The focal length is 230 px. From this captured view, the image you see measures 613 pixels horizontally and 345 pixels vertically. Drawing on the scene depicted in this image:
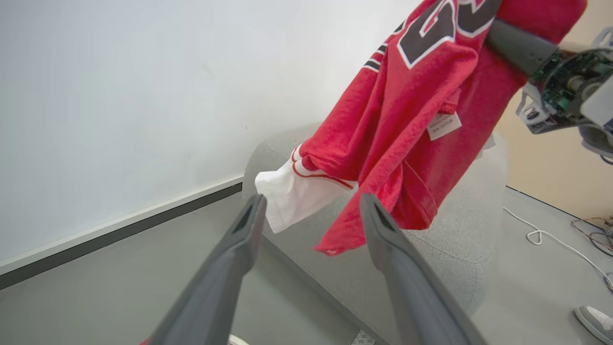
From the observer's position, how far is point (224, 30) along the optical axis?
0.584 meters

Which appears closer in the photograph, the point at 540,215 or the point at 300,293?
the point at 300,293

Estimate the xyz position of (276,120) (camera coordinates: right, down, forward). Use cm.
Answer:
(-11.2, -23.3, 87.6)

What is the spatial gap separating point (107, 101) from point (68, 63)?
0.294 ft

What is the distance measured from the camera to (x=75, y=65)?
0.410m

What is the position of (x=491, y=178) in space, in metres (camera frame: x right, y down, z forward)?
(0.461, -0.013, 0.567)

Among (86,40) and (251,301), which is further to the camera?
(251,301)

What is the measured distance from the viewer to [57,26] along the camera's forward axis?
0.367 meters

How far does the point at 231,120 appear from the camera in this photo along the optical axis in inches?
28.66

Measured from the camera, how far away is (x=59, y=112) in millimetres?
423

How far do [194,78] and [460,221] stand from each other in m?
0.672

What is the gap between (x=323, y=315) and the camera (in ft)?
1.865

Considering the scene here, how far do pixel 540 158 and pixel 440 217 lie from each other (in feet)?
4.261

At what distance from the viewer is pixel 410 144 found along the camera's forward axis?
15.0 cm

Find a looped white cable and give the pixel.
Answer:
[537,235]

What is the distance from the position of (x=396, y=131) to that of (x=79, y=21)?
1.877 ft

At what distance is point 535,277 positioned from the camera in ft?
2.642

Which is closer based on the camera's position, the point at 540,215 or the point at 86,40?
the point at 86,40

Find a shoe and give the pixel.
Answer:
(596, 321)
